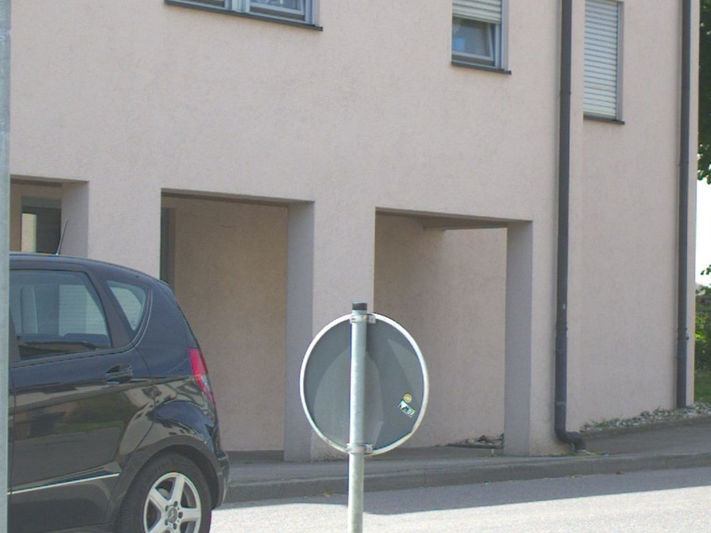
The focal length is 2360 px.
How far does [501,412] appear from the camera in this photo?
2470cm

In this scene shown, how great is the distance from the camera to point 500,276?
24716 millimetres

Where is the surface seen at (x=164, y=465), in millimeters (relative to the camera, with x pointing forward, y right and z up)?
(11342, -921, -957)

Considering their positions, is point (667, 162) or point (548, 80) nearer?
point (548, 80)

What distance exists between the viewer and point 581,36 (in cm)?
2289

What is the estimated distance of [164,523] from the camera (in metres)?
11.3

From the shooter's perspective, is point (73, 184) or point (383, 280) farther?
point (383, 280)

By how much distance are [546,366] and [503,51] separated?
3.02 m

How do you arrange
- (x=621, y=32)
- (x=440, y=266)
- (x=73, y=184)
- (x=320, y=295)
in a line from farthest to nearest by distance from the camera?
(x=621, y=32)
(x=440, y=266)
(x=320, y=295)
(x=73, y=184)

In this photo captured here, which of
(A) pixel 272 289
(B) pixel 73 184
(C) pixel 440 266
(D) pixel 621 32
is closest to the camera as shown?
(B) pixel 73 184

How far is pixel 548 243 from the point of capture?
2262cm

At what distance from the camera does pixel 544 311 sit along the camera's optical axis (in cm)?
2266

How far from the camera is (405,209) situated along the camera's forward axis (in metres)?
21.0

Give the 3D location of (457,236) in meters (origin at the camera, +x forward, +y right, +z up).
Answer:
(24.20, 1.04, 0.31)

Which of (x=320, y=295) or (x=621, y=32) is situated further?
(x=621, y=32)

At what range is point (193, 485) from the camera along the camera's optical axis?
37.7 feet

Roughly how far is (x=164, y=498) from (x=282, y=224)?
11125 mm

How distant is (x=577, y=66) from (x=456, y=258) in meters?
2.51

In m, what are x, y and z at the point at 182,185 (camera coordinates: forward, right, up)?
(18.99, -1.39, 0.65)

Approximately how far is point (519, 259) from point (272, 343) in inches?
150

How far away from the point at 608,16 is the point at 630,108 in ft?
3.48

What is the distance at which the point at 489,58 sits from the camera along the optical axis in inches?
868

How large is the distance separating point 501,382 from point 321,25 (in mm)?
5782
